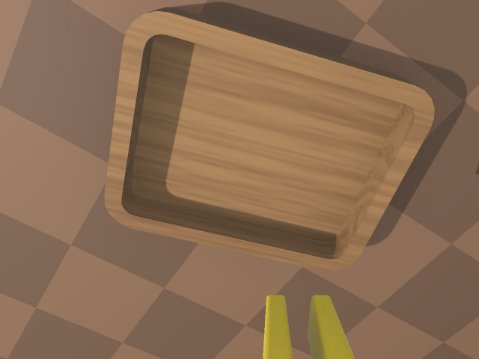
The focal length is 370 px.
Query: Give the straight-line distance between the tray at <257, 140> and the tool tip. [centimetres] Round it. Format: JSON
Result: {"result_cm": 9}
Query: Please state the horizontal and vertical adjustment that aligns the gripper's axis with the spot at <175, 113>. [centimetres] Round it. Format: JSON Use signs: + is right and up.
Result: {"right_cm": -4, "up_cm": 3}
Query: how far till the fingertips are even with the spot at <175, 113>
[centimetres] Round it. Format: JSON
Result: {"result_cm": 8}
Query: What left/right and up/down correction puts the spot at <89, 40> dead ahead of the jaws? [centimetres] Round it. Format: JSON Positive means right and up.
Result: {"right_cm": -7, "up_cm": 6}
Query: how far left-right is the spot at <201, 76> relative to the hand
[centimetres] Round it. Format: JSON Count right as positive.
Result: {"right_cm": -3}
